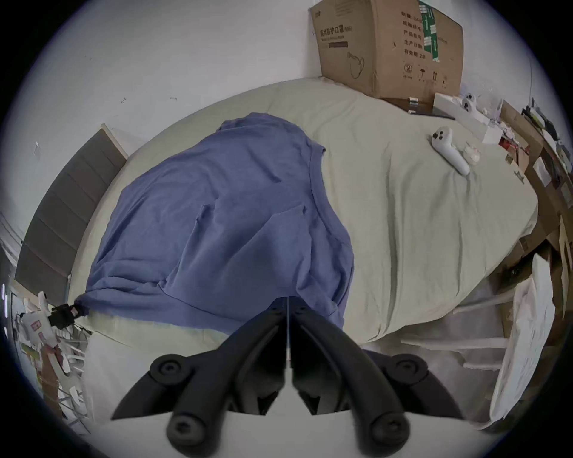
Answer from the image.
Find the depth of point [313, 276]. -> about 6.4 inches
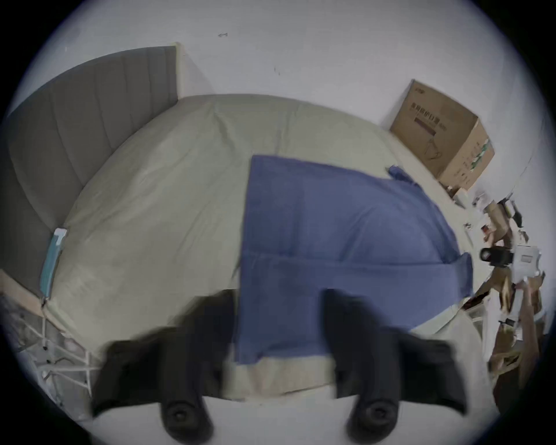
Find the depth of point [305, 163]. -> about 14.8 inches
